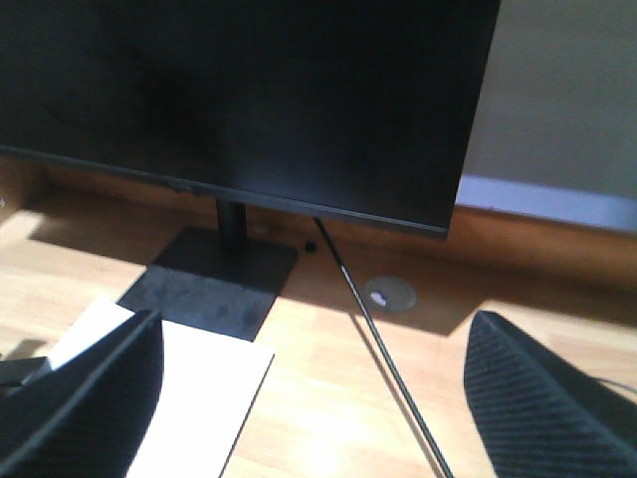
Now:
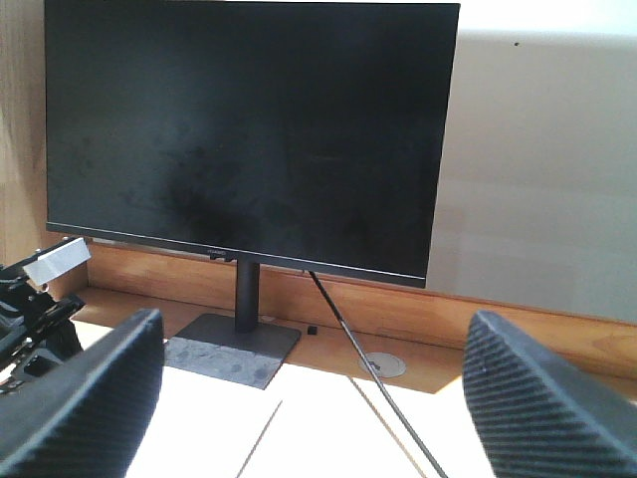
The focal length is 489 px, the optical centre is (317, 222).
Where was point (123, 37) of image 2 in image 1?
out of view
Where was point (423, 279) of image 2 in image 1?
[444, 229]
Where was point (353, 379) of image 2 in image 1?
[356, 318]
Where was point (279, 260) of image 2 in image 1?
[262, 199]
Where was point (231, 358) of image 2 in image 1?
[216, 295]
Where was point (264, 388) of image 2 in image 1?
[253, 339]
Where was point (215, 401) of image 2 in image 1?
[198, 364]
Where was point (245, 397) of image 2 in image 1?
[232, 357]
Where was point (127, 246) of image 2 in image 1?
hidden
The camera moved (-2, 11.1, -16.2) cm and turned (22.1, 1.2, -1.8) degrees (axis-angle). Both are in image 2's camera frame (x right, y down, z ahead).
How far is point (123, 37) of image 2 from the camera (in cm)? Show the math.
In image 1: out of view, so can't triangulate
Estimated depth ≈ 63.0 cm
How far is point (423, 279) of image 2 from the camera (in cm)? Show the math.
In image 1: (444, 229)
Lens distortion: small
Without the rotation = (444, 229) rotated by (-22.1, -1.2, 1.8) degrees = (440, 433)
Disparity in y = 433 - 279 = 154 px
Pixels from centre = 433 - 222 = 211 px
Depth = (focal length × move down - pixels from centre × move ahead) / disparity = (489 × 11.1 - 211 × (-16.2)) / 154 = (5427.9 - (-3418.2)) / 154 = 8846.1 / 154 = 57.4 cm
